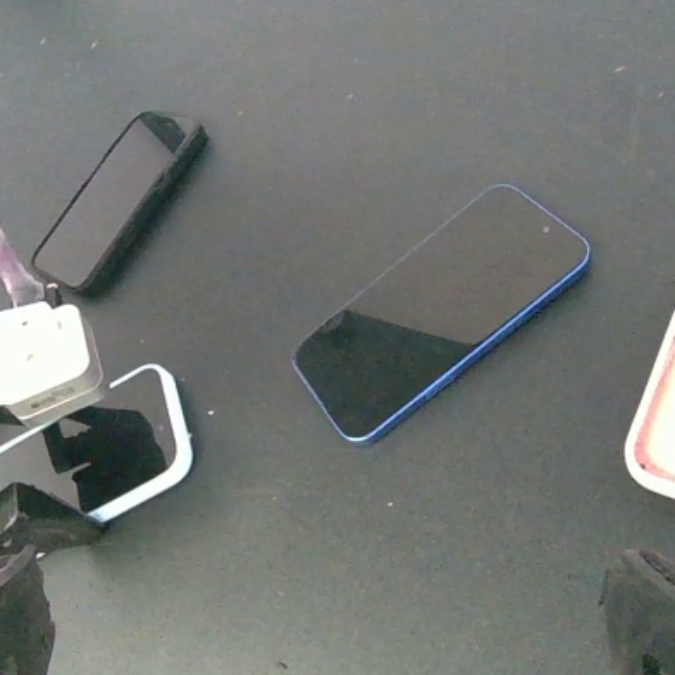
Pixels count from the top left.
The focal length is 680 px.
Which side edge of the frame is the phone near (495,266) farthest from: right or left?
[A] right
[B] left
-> B
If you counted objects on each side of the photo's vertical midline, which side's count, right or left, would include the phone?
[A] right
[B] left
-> A
